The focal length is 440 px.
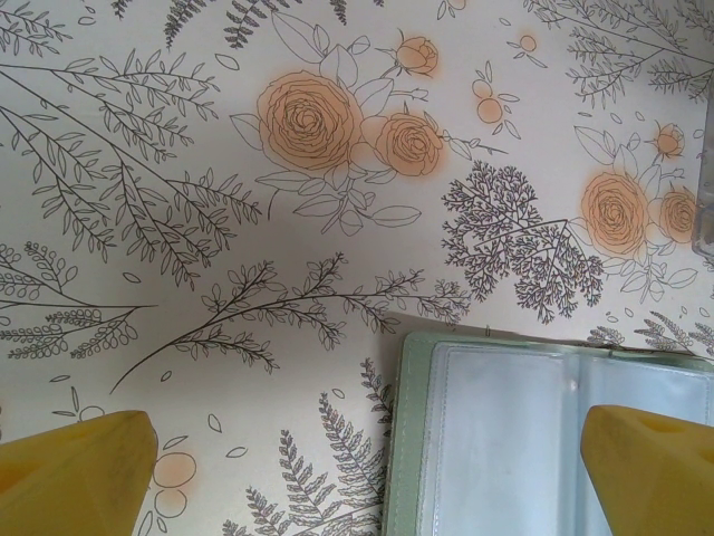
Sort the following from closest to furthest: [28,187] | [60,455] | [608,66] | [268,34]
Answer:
[60,455] < [28,187] < [268,34] < [608,66]

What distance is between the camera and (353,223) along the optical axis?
165 mm

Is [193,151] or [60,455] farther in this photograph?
[193,151]

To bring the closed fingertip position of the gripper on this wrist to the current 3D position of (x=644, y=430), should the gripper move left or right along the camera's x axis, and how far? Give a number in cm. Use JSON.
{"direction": "right", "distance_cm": 5.0}

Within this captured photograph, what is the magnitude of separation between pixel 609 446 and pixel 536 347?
9.8 cm

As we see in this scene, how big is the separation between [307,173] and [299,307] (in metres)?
0.05

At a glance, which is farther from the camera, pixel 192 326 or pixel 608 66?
pixel 608 66

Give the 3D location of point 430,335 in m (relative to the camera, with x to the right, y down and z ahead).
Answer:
(0.025, 0.024, 0.158)

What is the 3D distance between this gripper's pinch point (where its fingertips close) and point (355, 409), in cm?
6.6

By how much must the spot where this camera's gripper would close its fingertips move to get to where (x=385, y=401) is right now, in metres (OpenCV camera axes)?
(0.007, 0.015, 0.067)

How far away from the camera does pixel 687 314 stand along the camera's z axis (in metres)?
0.21

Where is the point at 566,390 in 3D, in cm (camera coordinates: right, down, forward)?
(8.3, 4.9, 17.5)

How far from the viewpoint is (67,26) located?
14.4 centimetres

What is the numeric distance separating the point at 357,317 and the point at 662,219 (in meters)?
0.16

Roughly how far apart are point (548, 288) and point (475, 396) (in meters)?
0.06

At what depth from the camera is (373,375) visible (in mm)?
161

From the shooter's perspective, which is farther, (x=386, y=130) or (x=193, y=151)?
(x=386, y=130)

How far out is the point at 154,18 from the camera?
0.15 meters

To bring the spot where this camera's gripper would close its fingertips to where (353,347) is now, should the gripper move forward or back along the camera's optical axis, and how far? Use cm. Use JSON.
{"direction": "forward", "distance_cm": 6.6}

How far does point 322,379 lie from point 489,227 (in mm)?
92

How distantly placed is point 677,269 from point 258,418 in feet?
0.68

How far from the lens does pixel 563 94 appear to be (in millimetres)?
202

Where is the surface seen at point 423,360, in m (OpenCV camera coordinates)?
(0.022, 0.033, 0.155)

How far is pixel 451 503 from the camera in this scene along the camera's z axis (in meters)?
0.15

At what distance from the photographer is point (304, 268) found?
0.16 metres

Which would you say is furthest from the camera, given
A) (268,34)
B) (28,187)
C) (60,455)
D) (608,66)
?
(608,66)

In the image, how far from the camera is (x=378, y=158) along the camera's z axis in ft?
0.56
